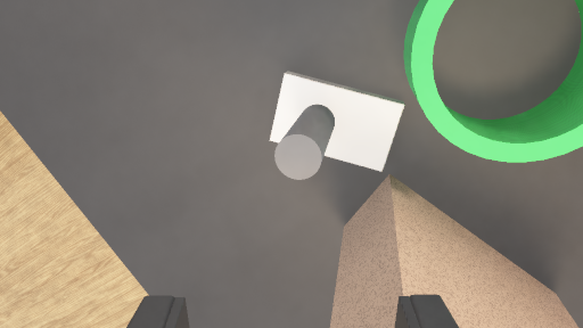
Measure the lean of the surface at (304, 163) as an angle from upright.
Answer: 90°
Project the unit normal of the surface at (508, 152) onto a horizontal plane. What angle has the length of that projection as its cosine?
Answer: 90°
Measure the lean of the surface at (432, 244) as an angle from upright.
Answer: 0°
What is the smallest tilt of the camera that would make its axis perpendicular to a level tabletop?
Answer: 21°
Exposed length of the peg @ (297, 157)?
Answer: 6.6 centimetres
